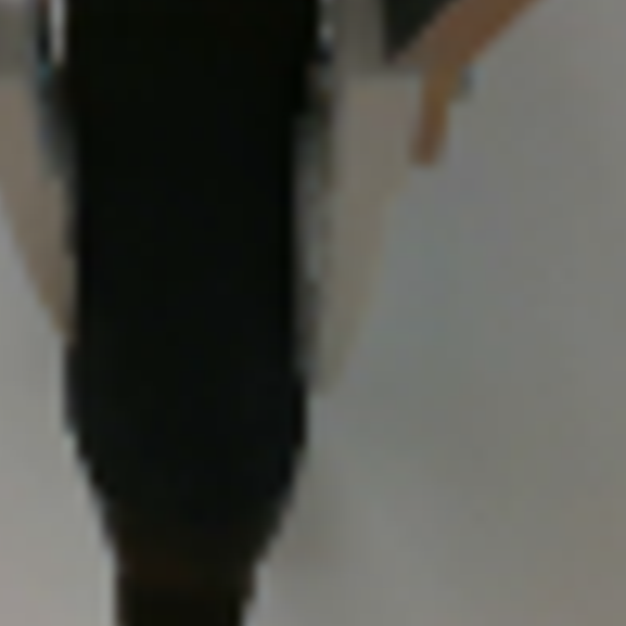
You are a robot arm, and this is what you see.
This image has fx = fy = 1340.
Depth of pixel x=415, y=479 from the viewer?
It's 0.459 m away.
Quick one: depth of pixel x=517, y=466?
Pixel x=517, y=466 sits about 0.457 m away.
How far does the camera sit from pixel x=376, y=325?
The camera is 0.438 m from pixel x=376, y=325.
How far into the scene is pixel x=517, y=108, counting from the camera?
Estimated at 0.408 m.
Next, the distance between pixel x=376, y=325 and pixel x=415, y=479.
roughly 0.058 m
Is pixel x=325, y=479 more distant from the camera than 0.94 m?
Nope.
